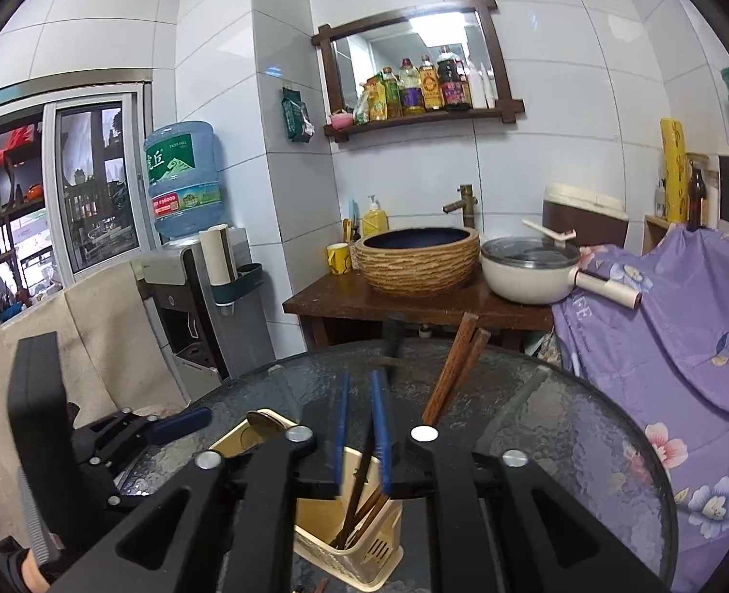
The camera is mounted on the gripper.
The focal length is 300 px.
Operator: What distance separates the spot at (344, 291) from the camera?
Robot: 95.6 centimeters
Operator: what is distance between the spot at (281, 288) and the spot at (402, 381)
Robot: 64.1 centimeters
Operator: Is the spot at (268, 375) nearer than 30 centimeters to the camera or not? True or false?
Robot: false
